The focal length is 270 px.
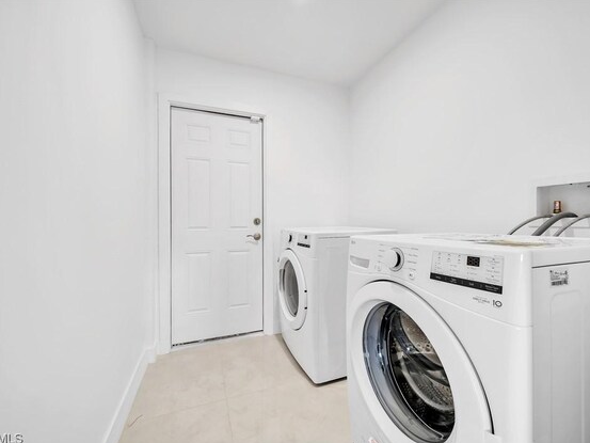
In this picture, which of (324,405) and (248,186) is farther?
(248,186)

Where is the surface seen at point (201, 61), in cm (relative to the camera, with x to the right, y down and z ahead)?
(-79, -133, 223)

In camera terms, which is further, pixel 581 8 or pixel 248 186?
pixel 248 186

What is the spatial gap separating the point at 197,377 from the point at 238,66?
2460 mm

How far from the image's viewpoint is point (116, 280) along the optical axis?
1302 mm

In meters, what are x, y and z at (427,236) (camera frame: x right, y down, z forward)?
(0.53, 0.06, 1.09)

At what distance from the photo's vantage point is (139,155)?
1831mm

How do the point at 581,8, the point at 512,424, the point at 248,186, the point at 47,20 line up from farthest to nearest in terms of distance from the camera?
the point at 248,186, the point at 581,8, the point at 47,20, the point at 512,424

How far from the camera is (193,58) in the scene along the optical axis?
2.20 metres

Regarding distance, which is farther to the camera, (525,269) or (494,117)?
(494,117)

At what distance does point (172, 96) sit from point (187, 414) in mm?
2176

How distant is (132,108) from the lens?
164 cm

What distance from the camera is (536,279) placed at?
1.96ft

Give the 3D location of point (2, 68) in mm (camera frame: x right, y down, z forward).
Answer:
(-673, -351, 606)

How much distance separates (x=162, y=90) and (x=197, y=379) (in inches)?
84.4

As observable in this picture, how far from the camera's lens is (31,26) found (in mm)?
691

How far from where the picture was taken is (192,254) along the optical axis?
87.9 inches

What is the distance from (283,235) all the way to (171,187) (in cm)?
99

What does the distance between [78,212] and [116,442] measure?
1.10m

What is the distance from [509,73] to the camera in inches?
55.2

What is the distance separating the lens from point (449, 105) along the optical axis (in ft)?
5.65

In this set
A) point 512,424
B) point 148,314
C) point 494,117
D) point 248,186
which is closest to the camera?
point 512,424

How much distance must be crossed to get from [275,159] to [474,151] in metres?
1.51
